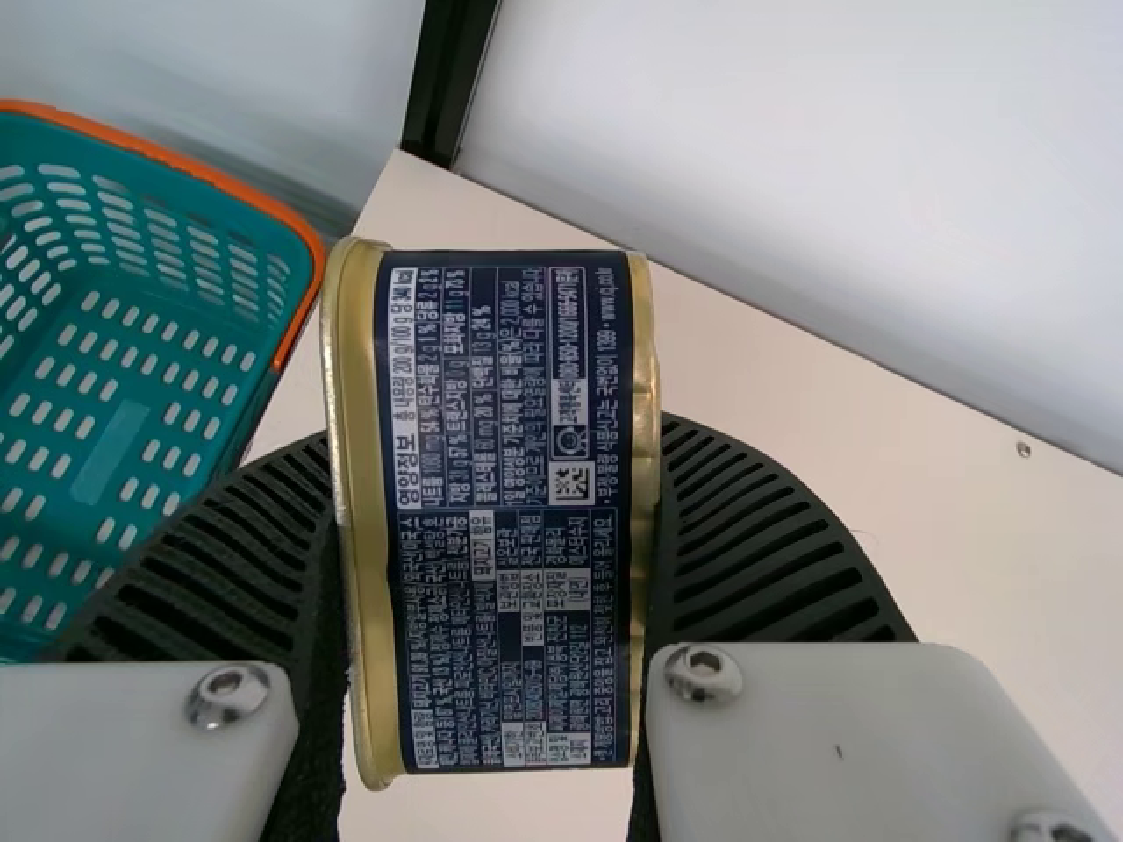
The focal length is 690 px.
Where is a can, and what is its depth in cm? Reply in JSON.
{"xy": [493, 376], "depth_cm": 9.8}
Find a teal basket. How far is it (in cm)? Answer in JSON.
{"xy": [158, 281], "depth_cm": 62.5}
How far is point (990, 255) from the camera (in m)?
0.541
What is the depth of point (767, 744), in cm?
6.0
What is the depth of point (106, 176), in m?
0.518
